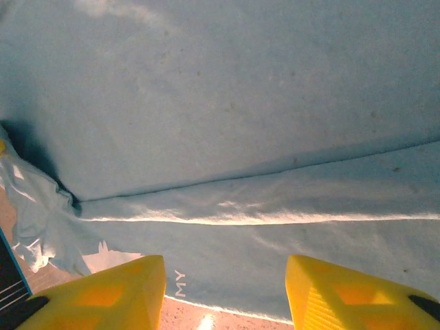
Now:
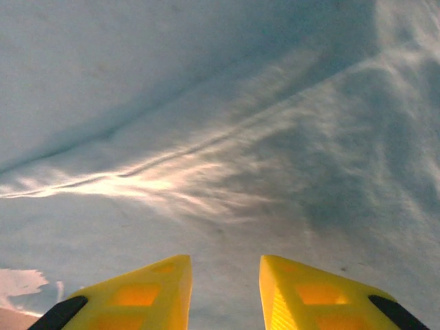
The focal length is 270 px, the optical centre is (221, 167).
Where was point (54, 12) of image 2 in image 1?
[210, 72]
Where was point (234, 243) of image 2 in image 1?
[314, 241]
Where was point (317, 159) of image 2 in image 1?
[387, 180]
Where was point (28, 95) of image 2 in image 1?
[176, 121]
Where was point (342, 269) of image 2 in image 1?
[405, 271]
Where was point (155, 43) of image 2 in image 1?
[277, 95]
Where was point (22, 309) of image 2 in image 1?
hidden
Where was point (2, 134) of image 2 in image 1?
[149, 146]
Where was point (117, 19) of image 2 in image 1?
[252, 79]
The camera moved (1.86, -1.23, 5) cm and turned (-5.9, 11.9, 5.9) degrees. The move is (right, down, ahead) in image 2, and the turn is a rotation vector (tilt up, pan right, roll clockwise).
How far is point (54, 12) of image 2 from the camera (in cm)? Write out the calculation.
In image 1: (210, 72)
Lens distortion: small
Corrected for the turn = (210, 72) rotated by (5.9, -11.9, -5.9) degrees = (139, 40)
Shift in x = 139 - 54 = 85 px
Pixels from centre = 139 - 221 = -82 px
Depth = (focal length * move right - pixels from centre * move ahead) / shift = (270 * 1.86 - (-82) * 5) / 85 = (502.2 - (-410)) / 85 = 912.2 / 85 = 10.7 cm
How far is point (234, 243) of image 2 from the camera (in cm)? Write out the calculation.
In image 1: (314, 241)
Lens distortion: small
Corrected for the turn = (314, 241) rotated by (5.9, -11.9, -5.9) degrees = (259, 203)
Shift in y = 203 - 243 = -40 px
Pixels from centre = 203 - 167 = 36 px
Depth = (focal length * move down - pixels from centre * move ahead) / shift = (270 * (-1.23) - 36 * 5) / (-40) = (-332.1 - 180) / (-40) = -512.1 / (-40) = 12.8 cm
